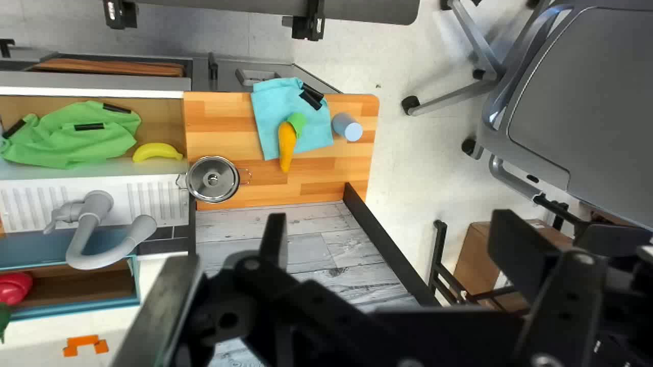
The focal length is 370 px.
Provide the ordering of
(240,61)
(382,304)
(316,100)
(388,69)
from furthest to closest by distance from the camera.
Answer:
(388,69) → (240,61) → (316,100) → (382,304)

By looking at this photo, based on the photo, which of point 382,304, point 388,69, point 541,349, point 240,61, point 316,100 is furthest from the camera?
point 388,69

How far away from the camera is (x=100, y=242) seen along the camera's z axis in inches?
24.58

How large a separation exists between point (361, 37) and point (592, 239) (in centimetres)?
85.2

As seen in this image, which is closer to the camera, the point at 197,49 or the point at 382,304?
the point at 382,304

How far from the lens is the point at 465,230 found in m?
1.702

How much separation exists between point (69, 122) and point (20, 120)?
0.081 meters

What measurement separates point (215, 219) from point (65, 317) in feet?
0.945

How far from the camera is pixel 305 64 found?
120.2 cm

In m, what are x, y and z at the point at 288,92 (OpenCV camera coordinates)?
(-0.067, -0.167, 0.679)

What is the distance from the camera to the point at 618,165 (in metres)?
0.716

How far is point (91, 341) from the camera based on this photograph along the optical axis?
2.171ft

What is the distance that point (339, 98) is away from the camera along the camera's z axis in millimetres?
723

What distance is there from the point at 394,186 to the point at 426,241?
1.153 feet

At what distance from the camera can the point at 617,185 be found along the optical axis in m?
0.715

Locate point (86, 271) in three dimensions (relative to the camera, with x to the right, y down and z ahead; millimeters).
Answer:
(-424, 157, 666)

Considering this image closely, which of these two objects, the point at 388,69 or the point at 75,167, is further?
the point at 388,69

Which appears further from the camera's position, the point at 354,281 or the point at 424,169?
the point at 424,169

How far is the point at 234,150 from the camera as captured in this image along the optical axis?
705mm

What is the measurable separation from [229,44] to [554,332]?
1.194 m

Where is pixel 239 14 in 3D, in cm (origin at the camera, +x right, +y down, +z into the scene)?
(-25.3, -49.8, 110.1)

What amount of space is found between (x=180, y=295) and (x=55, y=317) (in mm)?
692

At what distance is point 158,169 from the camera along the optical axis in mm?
742
